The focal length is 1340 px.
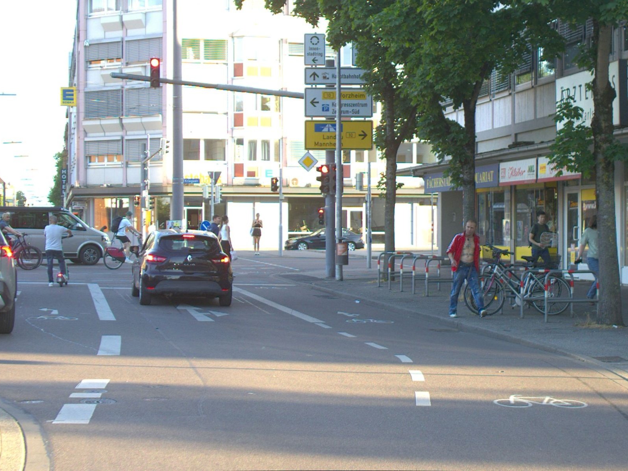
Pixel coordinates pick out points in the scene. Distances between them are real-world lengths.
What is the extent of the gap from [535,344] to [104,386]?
765 cm

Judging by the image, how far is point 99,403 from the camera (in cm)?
1085

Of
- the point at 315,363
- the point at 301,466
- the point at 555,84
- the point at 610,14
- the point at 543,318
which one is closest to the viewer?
the point at 301,466

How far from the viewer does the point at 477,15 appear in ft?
58.2

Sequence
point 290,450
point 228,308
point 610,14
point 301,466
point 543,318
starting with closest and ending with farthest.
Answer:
point 301,466
point 290,450
point 610,14
point 543,318
point 228,308

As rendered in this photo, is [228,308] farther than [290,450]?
Yes

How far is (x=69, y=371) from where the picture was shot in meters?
13.3

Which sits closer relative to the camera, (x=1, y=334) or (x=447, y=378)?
(x=447, y=378)

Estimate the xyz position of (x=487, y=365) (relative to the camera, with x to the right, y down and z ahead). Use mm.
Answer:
(1886, 1401, 14571)

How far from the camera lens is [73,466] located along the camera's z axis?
314 inches

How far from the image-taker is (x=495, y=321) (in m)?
21.0

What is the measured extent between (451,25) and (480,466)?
10441 mm

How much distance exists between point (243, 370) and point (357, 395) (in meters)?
2.39

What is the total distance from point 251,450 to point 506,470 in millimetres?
1655

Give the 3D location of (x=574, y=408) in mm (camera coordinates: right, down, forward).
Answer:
(2121, 1396, 10921)

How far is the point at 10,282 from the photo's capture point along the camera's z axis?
56.5 ft

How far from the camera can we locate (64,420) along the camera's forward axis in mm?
9782

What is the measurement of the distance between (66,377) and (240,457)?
4.73 meters

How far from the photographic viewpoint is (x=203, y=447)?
8742 millimetres

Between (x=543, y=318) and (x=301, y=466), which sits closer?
(x=301, y=466)

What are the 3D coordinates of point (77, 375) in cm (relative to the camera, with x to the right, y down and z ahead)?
(-228, 135, 1304)

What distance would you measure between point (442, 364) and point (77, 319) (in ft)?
26.2

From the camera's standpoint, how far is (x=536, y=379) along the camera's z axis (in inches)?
518
